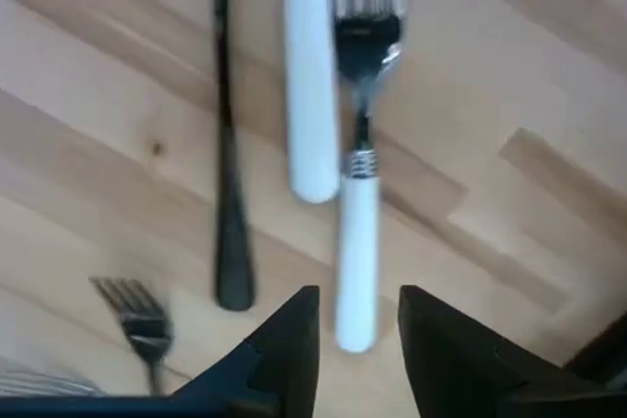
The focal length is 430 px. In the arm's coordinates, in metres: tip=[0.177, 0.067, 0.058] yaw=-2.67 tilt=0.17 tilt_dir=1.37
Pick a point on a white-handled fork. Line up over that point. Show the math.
White-handled fork: at (358, 264)
Spot straight below the gripper: (375, 207)
Gap right in the picture ≈ -0.005 m
Gap up in the picture ≈ -0.025 m
Picture right, in the arm's axes = (cos(yaw), sin(yaw)) = (cos(-2.67), sin(-2.67)) = (-0.891, -0.454)
Picture up, in the arm's axes = (-sin(yaw), cos(yaw)) = (0.454, -0.891)
Move = gap right · picture right + gap up · picture up = -0.005 · (-0.891, -0.454) + (-0.025) · (0.454, -0.891) = (-0.007, 0.025) m
Target = tip + move = (0.177, 0.067) + (-0.007, 0.025) = (0.170, 0.092) m
Distance to move = √((-0.007)² + 0.025²) = 0.026 m
Lined up to begin with (within 0.02 m)? 0.026 ≥ 0.02, so no
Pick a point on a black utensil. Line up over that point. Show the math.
Black utensil: at (227, 172)
Spot straight below the gripper: (375, 207)
Gap right in the picture ≈ -0.057 m
Gap up in the picture ≈ 0.011 m
Picture right, in the arm's axes = (cos(yaw), sin(yaw)) = (cos(-2.67), sin(-2.67)) = (-0.891, -0.454)
Picture up, in the arm's axes = (-sin(yaw), cos(yaw)) = (0.454, -0.891)
Move = gap right · picture right + gap up · picture up = -0.057 · (-0.891, -0.454) + 0.011 · (0.454, -0.891) = (0.056, 0.016) m
Target = tip + move = (0.177, 0.067) + (0.056, 0.016) = (0.233, 0.083) m
Distance to move = √(0.056² + 0.016²) = 0.058 m
Lined up to begin with (within 0.02 m)? 0.058 ≥ 0.02, so no
